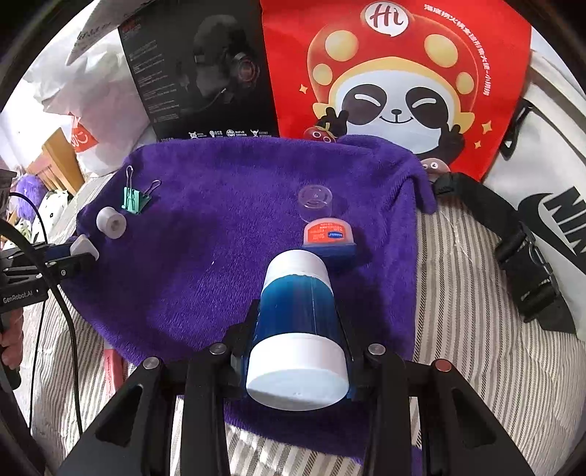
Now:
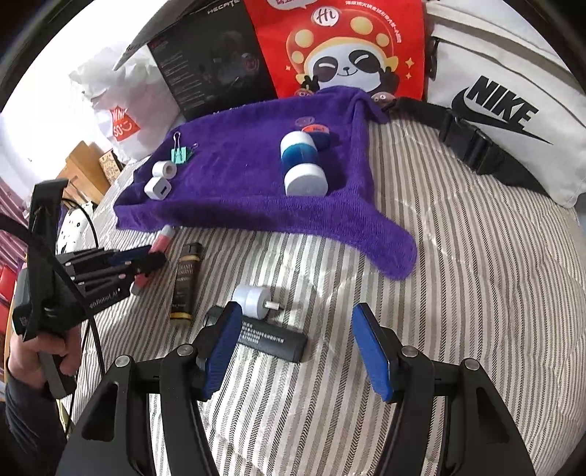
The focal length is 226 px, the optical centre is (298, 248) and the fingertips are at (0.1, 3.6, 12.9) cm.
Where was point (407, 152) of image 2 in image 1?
[456, 279]
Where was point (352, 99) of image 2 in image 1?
[398, 169]
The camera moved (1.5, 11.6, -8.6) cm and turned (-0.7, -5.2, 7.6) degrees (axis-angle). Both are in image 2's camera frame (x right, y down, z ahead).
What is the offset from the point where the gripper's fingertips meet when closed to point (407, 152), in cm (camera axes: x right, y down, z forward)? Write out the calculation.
Same point in image 1: (456, 279)
Lens distortion: too large to triangulate
Depth by eye ~ 21.6 cm
Right of the camera ~ 12.3 cm
Down from the camera ~ -10.9 cm
From the fingertips = (right, down, depth) - fingertips = (12.3, -10.9, 21.6) - (0.1, 3.6, 12.9) = (12.2, -14.5, 8.7) cm
Between the fingers? no
